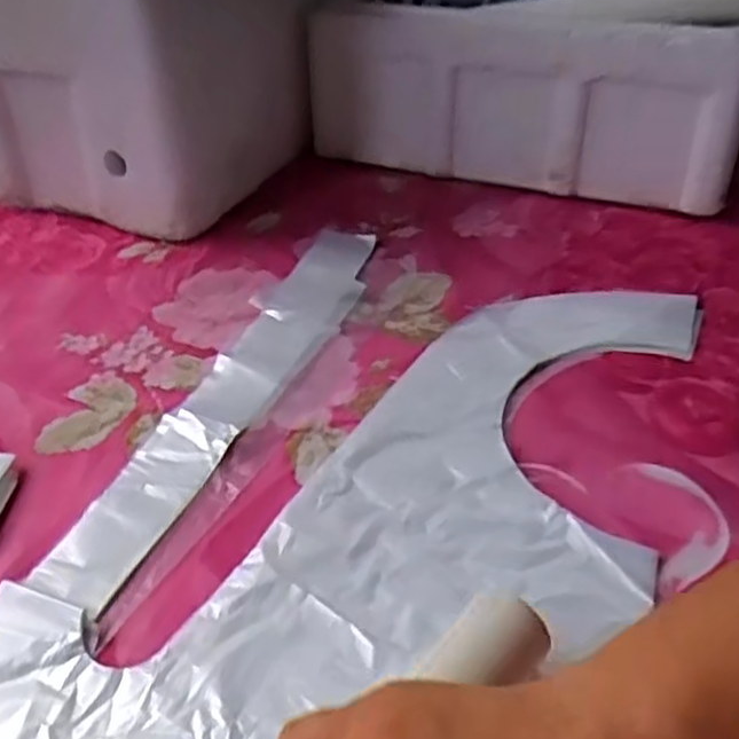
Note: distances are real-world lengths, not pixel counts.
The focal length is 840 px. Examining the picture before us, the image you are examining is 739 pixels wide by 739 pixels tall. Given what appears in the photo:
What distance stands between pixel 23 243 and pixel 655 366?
20.90 inches

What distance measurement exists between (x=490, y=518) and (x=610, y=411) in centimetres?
12.7

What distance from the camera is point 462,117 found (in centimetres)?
74.8

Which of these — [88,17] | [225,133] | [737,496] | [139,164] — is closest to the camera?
[737,496]

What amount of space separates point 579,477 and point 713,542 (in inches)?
3.09

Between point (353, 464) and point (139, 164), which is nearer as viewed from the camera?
point (353, 464)

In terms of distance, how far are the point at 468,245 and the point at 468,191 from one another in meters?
0.10

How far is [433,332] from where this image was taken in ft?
2.00

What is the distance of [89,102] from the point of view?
650 mm

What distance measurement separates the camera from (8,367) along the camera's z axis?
583mm

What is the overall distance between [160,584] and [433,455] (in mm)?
174

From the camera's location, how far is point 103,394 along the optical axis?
556 mm

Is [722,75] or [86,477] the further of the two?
[722,75]

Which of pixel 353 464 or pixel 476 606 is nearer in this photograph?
pixel 476 606

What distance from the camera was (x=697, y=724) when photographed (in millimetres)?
295

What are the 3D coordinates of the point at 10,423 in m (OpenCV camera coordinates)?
(-0.231, 0.035, 0.532)

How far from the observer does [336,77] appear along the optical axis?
2.496 feet

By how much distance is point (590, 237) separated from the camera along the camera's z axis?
71.8 cm

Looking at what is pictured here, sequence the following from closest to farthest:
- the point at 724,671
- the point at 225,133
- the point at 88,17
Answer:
the point at 724,671, the point at 88,17, the point at 225,133

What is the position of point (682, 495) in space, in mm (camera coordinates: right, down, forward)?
(175, 70, 480)

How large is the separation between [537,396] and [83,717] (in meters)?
0.33

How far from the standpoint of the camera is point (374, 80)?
73.7 cm

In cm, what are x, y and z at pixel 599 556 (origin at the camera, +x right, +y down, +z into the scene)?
(11.8, 9.6, 43.9)
